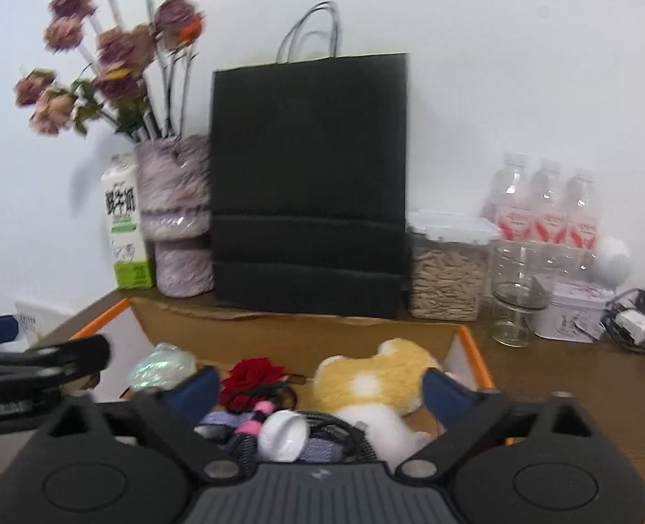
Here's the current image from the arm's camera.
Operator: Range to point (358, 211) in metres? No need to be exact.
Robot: 0.39 m
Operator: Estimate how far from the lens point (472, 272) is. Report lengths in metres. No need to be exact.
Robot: 0.39 m
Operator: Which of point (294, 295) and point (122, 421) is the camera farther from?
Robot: Point (294, 295)
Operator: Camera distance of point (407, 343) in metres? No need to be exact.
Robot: 0.25 m
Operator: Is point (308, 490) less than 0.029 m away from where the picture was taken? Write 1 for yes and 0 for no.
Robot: 0
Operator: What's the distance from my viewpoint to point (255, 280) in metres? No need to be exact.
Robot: 0.44 m
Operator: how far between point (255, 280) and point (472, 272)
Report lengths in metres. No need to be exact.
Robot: 0.28 m
